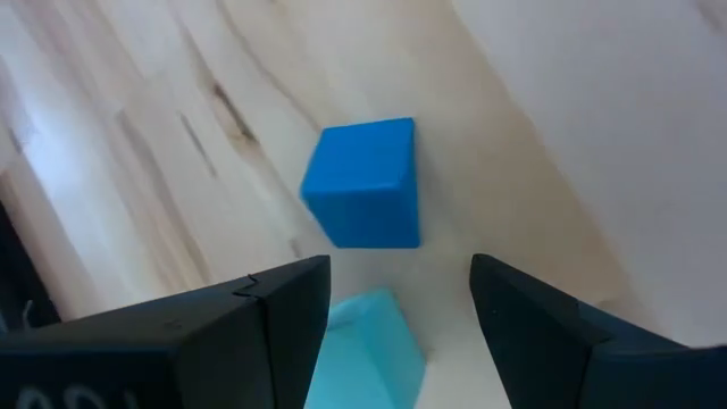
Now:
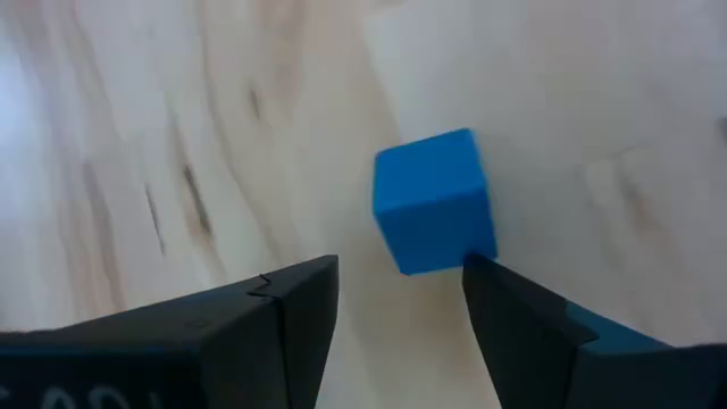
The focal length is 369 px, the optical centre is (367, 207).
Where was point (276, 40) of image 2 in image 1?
out of view
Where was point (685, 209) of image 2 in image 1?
out of view
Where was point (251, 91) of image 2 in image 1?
out of view
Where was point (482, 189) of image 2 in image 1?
moved
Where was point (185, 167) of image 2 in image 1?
[214, 84]
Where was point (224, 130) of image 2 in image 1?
[242, 32]
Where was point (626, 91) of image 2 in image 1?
out of view
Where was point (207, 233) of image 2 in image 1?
[252, 141]
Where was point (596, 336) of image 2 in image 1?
on the gripper
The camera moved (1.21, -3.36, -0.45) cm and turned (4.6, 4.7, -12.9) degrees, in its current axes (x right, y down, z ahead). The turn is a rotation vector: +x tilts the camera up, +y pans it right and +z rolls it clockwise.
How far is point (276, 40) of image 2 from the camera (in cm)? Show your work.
Match in image 1: out of view, so can't triangulate
Estimated depth: about 13.4 cm
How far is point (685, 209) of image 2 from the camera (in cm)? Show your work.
Match in image 1: out of view, so can't triangulate
Estimated depth: about 9.8 cm
